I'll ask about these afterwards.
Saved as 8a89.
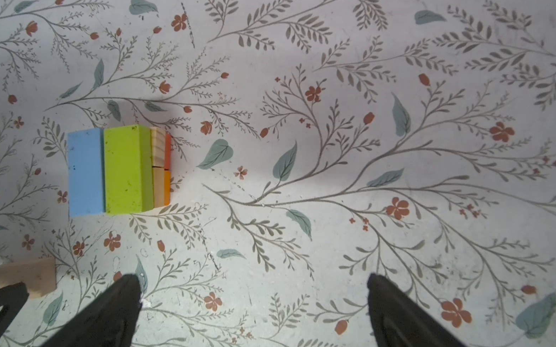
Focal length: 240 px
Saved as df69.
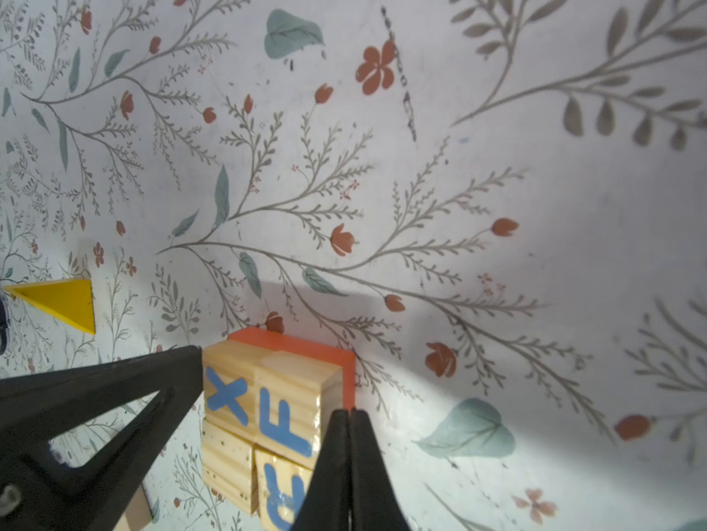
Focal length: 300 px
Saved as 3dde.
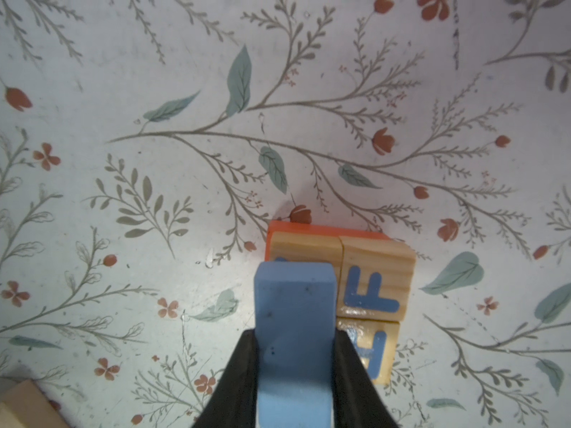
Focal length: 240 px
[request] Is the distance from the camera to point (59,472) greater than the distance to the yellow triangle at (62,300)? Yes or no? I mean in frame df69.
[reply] No
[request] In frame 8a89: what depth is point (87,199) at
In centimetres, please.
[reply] 16.4
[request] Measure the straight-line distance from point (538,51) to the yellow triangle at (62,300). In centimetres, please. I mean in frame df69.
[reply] 30.8
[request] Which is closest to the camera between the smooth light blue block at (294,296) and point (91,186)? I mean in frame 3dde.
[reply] smooth light blue block at (294,296)
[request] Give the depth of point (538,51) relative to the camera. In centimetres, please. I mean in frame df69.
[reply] 8.4
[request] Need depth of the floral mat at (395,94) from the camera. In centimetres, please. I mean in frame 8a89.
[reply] 19.6
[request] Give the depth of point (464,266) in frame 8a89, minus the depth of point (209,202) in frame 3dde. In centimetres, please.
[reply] 6.6
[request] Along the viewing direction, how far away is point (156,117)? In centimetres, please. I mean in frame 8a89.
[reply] 20.8
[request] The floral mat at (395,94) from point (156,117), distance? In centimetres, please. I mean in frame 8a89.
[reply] 20.6
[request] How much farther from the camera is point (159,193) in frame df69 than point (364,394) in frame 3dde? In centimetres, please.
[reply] 11.3
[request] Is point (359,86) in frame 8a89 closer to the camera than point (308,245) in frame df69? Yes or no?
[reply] No
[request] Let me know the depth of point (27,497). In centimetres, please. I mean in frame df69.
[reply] 9.3
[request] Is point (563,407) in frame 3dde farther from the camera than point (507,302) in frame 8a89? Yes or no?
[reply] No
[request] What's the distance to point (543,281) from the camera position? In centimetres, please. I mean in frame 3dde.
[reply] 12.6
